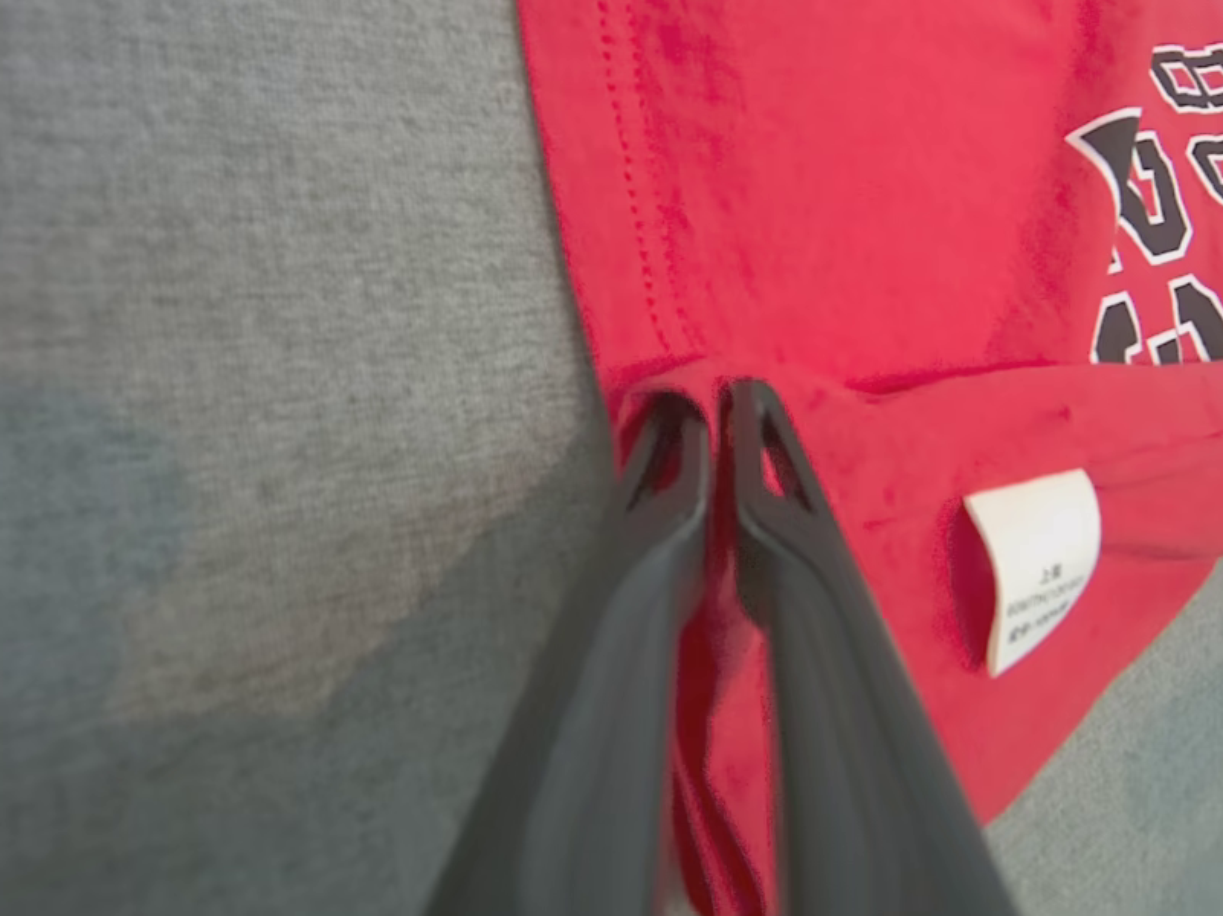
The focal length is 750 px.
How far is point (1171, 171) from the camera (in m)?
0.221
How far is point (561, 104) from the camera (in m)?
0.103
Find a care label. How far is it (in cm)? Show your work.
Location: (1037, 562)
Edge pixels: (1028, 481), (1050, 634)
Apparent size = √((1050 − 1028)² + (634 − 481)²) = 155 px
Actual size ≈ 2.7 cm
Distance from the camera = focal length × actual size ÷ apparent size = 750 × 2.7 ÷ 155 = 13.1 cm
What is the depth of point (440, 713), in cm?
8.5
